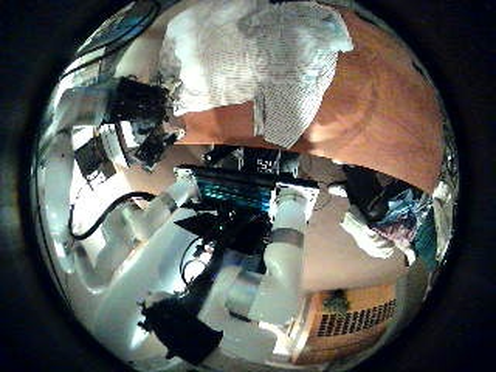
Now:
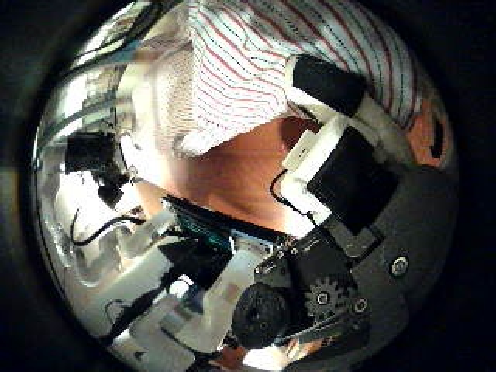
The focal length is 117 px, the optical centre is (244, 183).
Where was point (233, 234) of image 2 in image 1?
[277, 187]
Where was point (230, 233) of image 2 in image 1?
[273, 186]
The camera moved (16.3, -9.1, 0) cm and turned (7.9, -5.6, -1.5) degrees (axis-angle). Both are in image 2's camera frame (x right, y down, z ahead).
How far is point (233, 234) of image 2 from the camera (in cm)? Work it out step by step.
Same point in image 1: (277, 187)
Lens distortion: small
With the camera's turn undone = (277, 187) rotated by (-7.9, 5.6, 1.5) degrees = (290, 205)
Parallax in x = 290 − 233 = 57 px
Pixels from centre = 290 − 244 = 46 px
Depth = (focal length × move right − pixels from centre × move ahead) ÷ parallax = (117 × 16.3 − 46 × 0) ÷ 57 = (1907.1 − 0) ÷ 57 = 1907.1 ÷ 57 = 33.5 cm
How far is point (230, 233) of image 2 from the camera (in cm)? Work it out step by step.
Same point in image 1: (273, 186)
Lens distortion: small
With the camera's turn undone = (273, 186) rotated by (-7.9, 5.6, 1.5) degrees = (286, 204)
Parallax in x = 286 − 230 = 56 px
Pixels from centre = 286 − 244 = 42 px
Depth = (focal length × move right − pixels from centre × move ahead) ÷ parallax = (117 × 16.3 − 42 × 0) ÷ 56 = (1907.1 − 0) ÷ 56 = 1907.1 ÷ 56 = 34.1 cm
